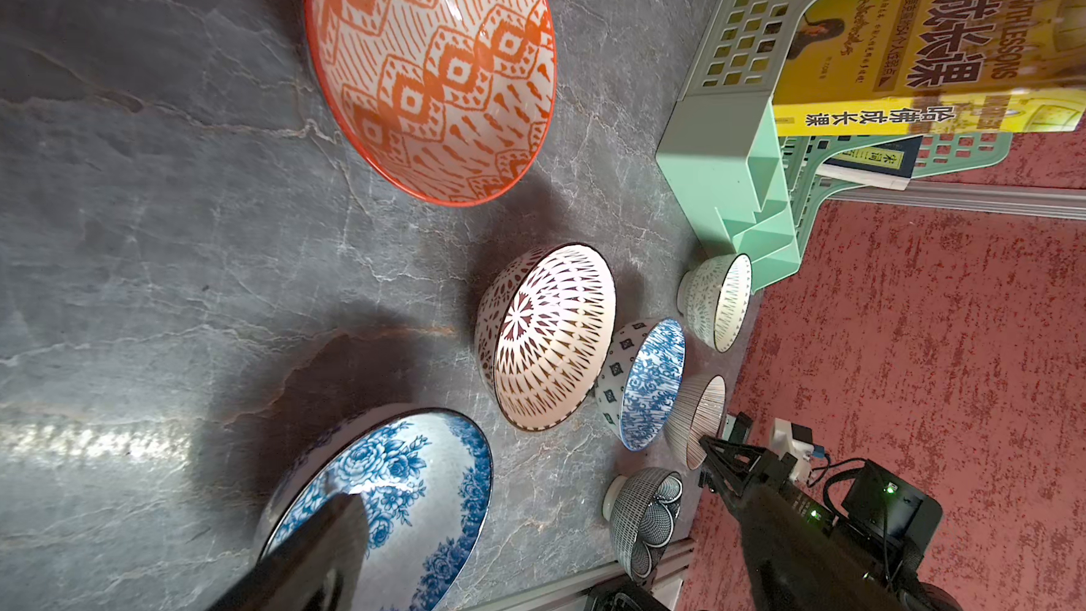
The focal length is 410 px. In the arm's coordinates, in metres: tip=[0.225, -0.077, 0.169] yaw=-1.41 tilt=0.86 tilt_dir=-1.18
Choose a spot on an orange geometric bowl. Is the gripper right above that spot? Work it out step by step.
Orange geometric bowl: at (431, 37)
Where the gripper would land: (299, 321)
Gap right in the picture ~ 0.077 m
Gap up in the picture ~ 0.122 m
Picture right, in the arm's axes = (cos(yaw), sin(yaw)) = (cos(-1.41), sin(-1.41)) = (0.160, -0.987)
Picture up, in the arm's axes = (-sin(yaw), cos(yaw)) = (0.987, 0.160)
Move = gap right * picture right + gap up * picture up = 0.077 * (0.160, -0.987) + 0.122 * (0.987, 0.160) = (0.133, -0.056) m
Goal = tip + move = (0.225, -0.077) + (0.133, -0.056) = (0.358, -0.133) m
Length of the move = sqrt(0.133**2 + (-0.056)**2) = 0.144 m
Lined up (within 0.02 m)? 0.144 >= 0.02, so no
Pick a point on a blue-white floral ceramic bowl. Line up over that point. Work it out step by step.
Blue-white floral ceramic bowl: at (406, 455)
Where the gripper would land: (299, 321)
Gap right in the picture ~ 0.037 m
Gap up in the picture ~ -0.087 m
Picture right, in the arm's axes = (cos(yaw), sin(yaw)) = (cos(-1.41), sin(-1.41)) = (0.160, -0.987)
Picture up, in the arm's axes = (-sin(yaw), cos(yaw)) = (0.987, 0.160)
Move = gap right * picture right + gap up * picture up = 0.037 * (0.160, -0.987) + (-0.087) * (0.987, 0.160) = (-0.080, -0.050) m
Goal = tip + move = (0.225, -0.077) + (-0.080, -0.050) = (0.145, -0.127) m
Length of the move = sqrt((-0.080)**2 + (-0.050)**2) = 0.094 m
Lined up before the move (within 0.02 m)? 0.094 >= 0.02, so no
